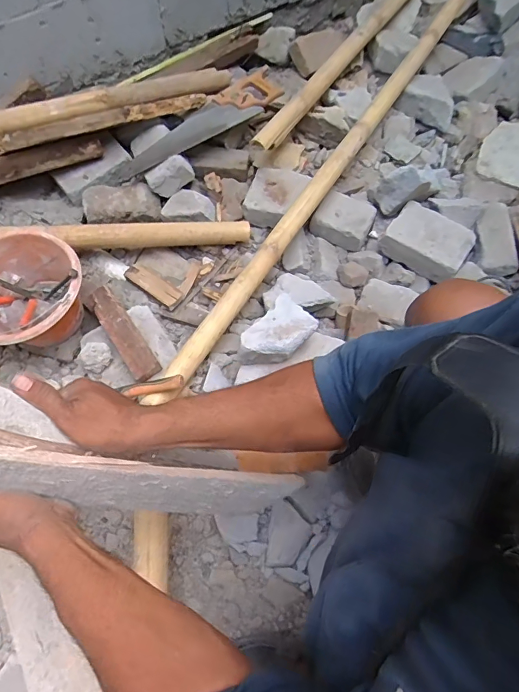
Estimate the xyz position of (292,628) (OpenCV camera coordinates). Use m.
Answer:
(0.058, 0.497, 0.739)

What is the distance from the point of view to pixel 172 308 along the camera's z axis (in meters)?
1.020

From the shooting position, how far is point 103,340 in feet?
3.080

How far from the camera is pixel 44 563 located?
40.5cm

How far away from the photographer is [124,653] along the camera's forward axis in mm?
347

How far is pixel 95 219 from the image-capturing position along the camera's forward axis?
1072 mm

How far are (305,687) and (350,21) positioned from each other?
180.6 centimetres

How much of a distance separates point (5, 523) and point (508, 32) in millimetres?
1854

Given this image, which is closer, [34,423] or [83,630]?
[83,630]

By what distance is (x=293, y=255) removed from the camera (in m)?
1.092

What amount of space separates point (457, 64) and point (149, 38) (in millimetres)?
942

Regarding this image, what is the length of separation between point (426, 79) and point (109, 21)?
2.980ft

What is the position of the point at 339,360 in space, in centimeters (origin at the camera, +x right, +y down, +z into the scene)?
(8.6, 1.6, 45.2)

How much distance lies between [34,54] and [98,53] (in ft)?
0.527

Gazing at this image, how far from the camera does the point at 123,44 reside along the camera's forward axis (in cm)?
113.6

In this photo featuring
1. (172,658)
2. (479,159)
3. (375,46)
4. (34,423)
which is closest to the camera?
(172,658)

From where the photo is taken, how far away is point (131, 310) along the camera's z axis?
991 millimetres

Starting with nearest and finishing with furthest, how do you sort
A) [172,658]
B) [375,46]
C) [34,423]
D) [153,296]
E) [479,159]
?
[172,658], [34,423], [153,296], [479,159], [375,46]

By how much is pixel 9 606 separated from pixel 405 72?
60.28 inches

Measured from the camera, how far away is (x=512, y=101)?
129.6 centimetres

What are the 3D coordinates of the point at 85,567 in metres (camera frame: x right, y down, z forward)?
(-0.166, 0.212, 0.402)

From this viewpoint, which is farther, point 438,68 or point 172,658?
point 438,68

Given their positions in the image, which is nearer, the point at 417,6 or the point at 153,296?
the point at 153,296
